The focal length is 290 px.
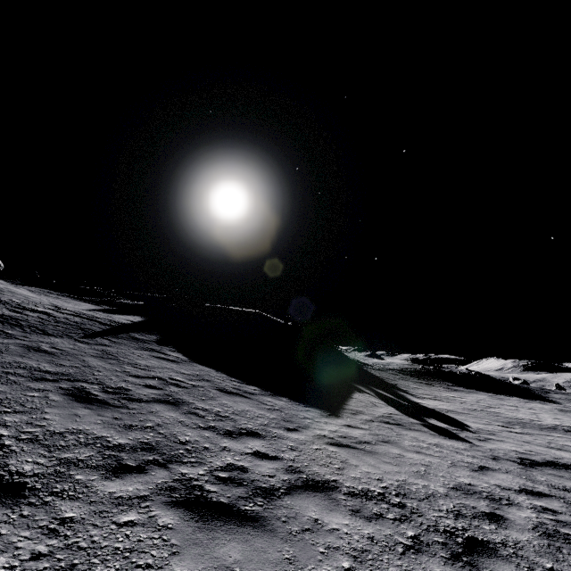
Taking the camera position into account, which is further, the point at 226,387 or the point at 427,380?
the point at 427,380

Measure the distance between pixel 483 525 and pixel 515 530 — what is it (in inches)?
21.6

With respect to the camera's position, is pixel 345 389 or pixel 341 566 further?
pixel 345 389

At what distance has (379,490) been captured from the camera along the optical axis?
4871 millimetres

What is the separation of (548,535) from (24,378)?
10.2 metres

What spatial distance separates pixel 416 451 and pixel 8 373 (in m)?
9.89

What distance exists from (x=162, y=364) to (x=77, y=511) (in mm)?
8126

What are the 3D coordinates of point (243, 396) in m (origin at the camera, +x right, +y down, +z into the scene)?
(-1.36, 3.57, 9.16)

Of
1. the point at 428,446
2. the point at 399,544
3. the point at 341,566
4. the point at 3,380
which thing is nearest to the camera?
the point at 341,566

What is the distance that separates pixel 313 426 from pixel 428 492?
10.9 ft

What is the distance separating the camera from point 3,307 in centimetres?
1408

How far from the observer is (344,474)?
206 inches

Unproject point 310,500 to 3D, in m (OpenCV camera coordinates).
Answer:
(0.36, 3.11, 4.14)

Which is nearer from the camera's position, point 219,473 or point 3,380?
point 219,473

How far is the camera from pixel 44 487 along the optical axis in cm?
330

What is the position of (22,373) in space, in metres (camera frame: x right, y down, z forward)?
(-6.04, 2.02, 6.56)

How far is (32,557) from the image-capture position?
7.98 feet

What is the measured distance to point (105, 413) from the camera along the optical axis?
557cm

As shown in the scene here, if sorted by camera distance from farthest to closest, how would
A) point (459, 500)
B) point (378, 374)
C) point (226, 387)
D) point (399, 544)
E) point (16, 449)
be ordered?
point (378, 374), point (226, 387), point (459, 500), point (16, 449), point (399, 544)

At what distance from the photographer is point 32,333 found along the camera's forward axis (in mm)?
10469

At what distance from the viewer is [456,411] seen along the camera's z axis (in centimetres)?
1554

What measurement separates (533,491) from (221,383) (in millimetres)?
8694

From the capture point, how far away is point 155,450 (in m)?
4.68
